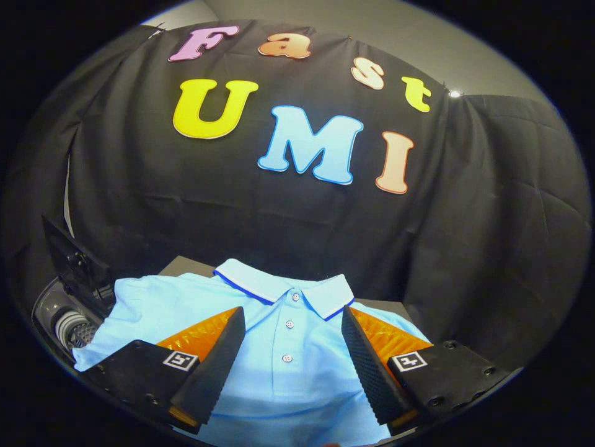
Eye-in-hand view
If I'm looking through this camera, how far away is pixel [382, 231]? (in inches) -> 31.0 inches
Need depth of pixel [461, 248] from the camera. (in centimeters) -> 59.4 centimeters
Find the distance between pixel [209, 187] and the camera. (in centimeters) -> 71.5 centimeters
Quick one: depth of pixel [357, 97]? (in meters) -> 0.666 meters
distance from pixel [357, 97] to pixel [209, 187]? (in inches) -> 28.9 inches
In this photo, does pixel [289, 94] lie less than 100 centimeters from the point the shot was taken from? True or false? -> true
